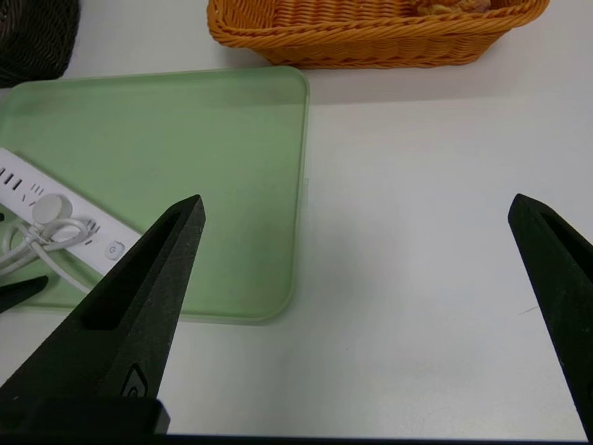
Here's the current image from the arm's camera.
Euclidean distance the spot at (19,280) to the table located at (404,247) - 38.8 cm
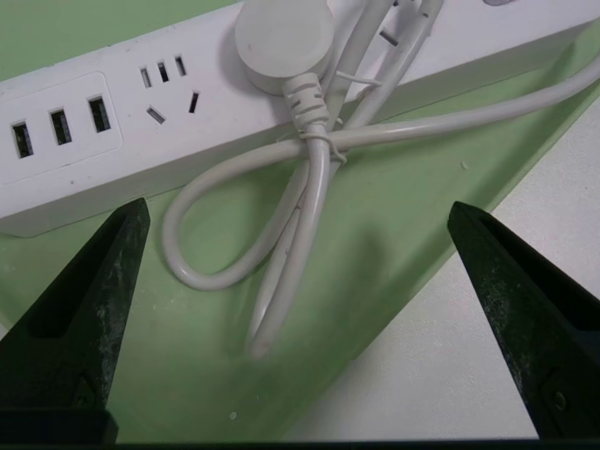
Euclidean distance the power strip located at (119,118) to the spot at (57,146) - 2.3 cm
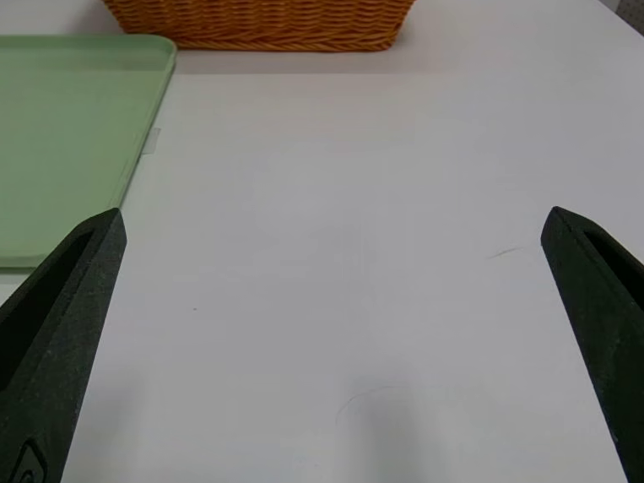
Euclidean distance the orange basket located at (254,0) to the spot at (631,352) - 39.5 cm
